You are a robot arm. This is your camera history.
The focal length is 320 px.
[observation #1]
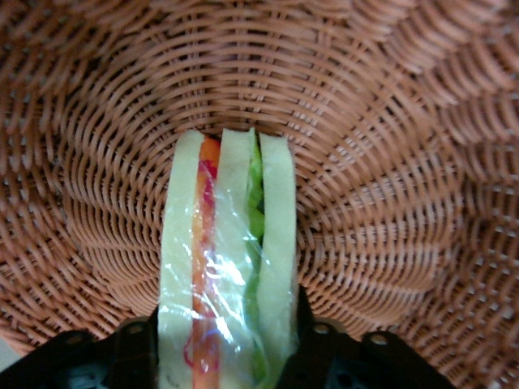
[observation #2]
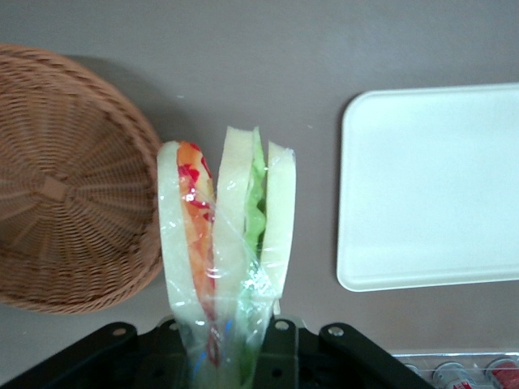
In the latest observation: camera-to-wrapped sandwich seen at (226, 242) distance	10.8 centimeters.
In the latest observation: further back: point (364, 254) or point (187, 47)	Point (364, 254).
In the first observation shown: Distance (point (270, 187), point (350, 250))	7.0 centimeters.
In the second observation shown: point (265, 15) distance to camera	32.0 centimeters.
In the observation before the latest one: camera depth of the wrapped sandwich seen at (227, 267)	10.8 centimeters.
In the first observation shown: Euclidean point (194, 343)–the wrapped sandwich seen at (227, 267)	2.7 centimeters.
